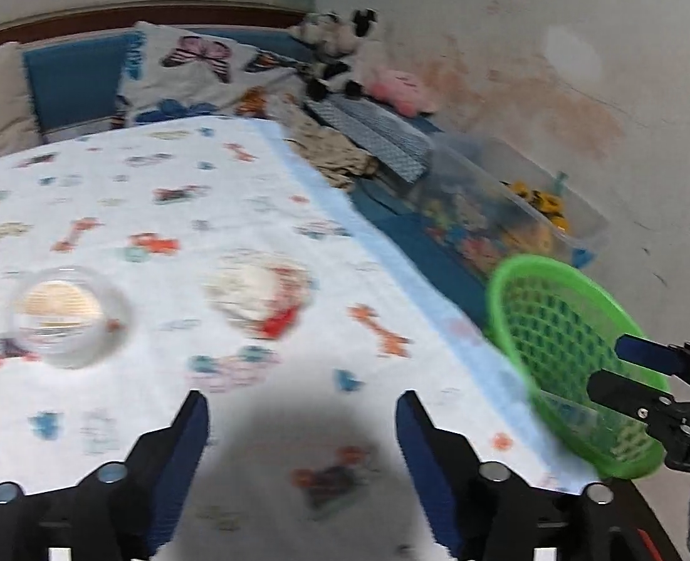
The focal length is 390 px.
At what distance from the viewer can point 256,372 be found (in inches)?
8.81

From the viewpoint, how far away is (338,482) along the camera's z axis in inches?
7.32

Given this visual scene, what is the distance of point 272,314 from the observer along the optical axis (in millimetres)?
218

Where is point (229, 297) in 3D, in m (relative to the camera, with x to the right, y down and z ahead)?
(-0.065, 0.009, 0.212)

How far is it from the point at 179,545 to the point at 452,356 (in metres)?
0.219

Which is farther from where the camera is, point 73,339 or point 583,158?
point 583,158

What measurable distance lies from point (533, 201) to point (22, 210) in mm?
1001

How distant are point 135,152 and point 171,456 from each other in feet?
1.389

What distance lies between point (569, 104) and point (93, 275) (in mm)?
1087

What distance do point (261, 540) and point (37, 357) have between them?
0.567 feet

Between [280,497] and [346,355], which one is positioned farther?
[346,355]

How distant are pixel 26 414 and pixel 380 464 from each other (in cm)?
20.7

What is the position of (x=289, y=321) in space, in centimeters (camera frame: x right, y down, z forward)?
(-3.5, 2.6, 24.5)

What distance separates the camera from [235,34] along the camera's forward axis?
1087mm

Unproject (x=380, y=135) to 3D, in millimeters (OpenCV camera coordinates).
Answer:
(114, -435, 1101)

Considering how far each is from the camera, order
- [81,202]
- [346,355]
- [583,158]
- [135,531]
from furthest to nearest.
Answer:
[583,158] > [81,202] > [346,355] > [135,531]

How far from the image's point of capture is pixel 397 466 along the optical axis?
0.202 m

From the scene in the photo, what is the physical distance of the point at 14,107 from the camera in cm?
66.0

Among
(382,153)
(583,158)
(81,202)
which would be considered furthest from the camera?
(382,153)

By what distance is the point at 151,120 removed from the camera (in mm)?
923

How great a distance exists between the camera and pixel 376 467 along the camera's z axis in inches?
7.81

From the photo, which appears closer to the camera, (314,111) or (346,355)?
(346,355)

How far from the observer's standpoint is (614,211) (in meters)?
0.810
